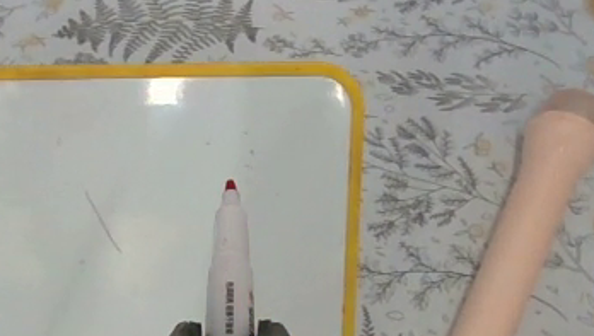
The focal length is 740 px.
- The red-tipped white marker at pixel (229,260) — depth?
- 0.148 m
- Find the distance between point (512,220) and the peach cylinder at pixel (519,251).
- 0.022 m
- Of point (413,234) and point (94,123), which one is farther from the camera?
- point (413,234)
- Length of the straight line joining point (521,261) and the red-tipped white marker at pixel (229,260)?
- 0.329 m
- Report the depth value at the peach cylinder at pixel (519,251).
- 0.445 m
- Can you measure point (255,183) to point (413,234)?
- 0.179 m
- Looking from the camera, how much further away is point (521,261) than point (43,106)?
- 0.117 m
